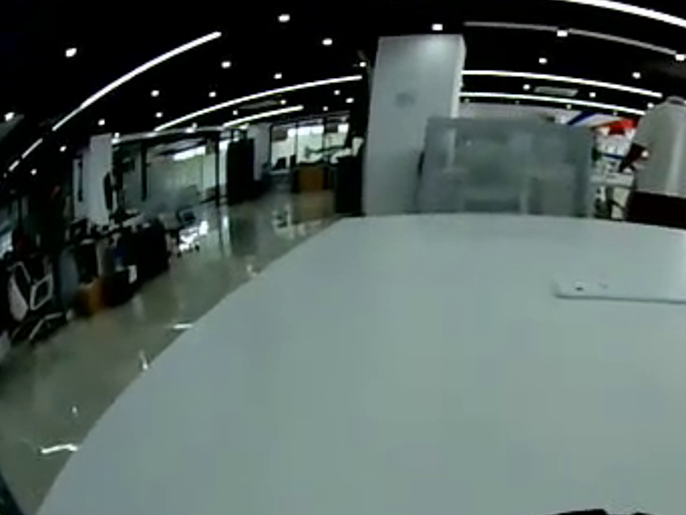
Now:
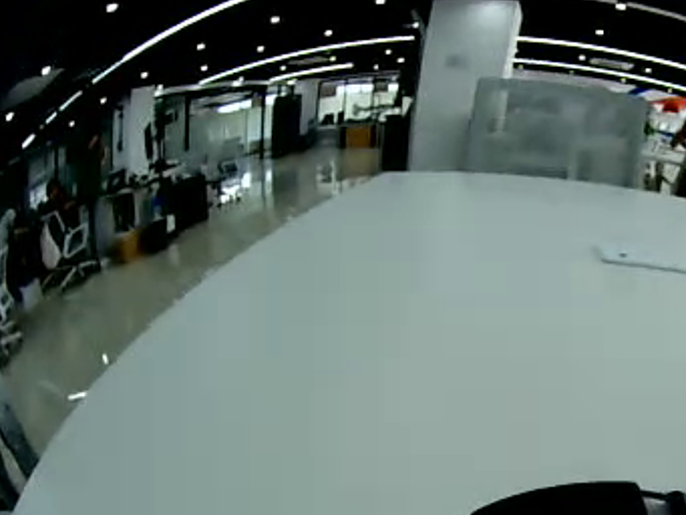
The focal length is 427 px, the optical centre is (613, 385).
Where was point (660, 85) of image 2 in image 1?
[605, 108]
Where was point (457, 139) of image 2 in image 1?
[409, 177]
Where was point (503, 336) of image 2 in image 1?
[476, 379]
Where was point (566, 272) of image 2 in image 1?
[529, 309]
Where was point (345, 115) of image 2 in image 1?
[297, 158]
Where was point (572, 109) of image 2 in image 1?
[520, 142]
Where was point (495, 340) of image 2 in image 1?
[469, 384]
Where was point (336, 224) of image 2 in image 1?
[300, 275]
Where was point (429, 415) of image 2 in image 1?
[414, 462]
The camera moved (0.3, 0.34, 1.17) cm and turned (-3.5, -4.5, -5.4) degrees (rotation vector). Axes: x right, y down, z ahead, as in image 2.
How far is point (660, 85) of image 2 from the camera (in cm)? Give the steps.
Same point in image 1: (605, 108)
Lens distortion: too large to triangulate
Estimated depth ≈ 536.3 cm
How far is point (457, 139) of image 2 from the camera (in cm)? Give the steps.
Same point in image 1: (409, 177)
Lens distortion: too large to triangulate
Estimated depth ≈ 380.3 cm
